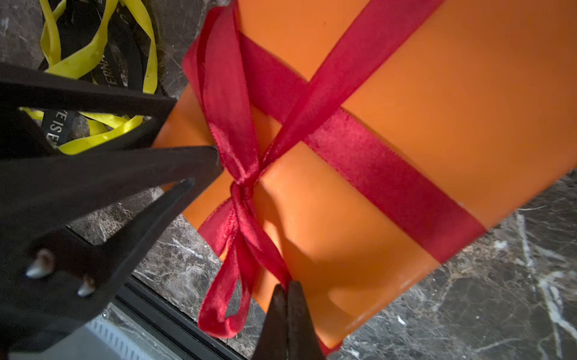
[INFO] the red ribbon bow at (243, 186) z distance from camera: 9.0 cm
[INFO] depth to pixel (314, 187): 8.7 cm
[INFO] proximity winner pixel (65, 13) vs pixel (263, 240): Pixel (263, 240)
